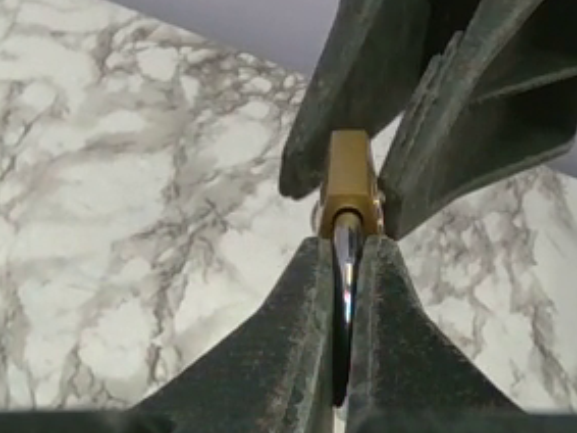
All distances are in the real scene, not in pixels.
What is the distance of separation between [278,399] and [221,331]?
0.542 meters

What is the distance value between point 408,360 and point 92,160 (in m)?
0.648

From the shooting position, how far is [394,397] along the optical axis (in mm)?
83

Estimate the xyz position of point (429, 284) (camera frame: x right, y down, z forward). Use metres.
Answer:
(0.114, 0.054, 0.704)

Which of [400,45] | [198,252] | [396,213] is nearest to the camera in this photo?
[396,213]

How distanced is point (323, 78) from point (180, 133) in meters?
0.580

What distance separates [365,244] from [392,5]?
86 mm

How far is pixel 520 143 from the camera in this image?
0.746 feet

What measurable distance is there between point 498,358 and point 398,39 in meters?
0.495

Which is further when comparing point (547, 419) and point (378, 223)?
point (378, 223)

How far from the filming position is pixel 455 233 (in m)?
0.761

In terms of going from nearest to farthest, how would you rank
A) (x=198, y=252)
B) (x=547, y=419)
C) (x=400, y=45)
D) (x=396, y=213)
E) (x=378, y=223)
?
(x=547, y=419) → (x=378, y=223) → (x=396, y=213) → (x=400, y=45) → (x=198, y=252)

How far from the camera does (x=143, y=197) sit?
69.9 cm

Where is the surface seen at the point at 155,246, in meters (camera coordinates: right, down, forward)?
(-0.094, 0.020, 0.665)

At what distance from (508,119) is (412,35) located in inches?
1.34

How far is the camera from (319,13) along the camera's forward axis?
2.877 ft

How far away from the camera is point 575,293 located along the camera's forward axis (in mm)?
742

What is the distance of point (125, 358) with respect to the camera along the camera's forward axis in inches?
23.09

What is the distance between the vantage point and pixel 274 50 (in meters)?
0.915

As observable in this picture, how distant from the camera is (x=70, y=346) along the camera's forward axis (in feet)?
1.917

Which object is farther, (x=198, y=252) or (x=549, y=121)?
(x=198, y=252)

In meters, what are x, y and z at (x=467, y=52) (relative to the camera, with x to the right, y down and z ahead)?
(0.039, -0.036, 0.187)

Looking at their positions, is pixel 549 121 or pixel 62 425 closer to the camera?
pixel 62 425
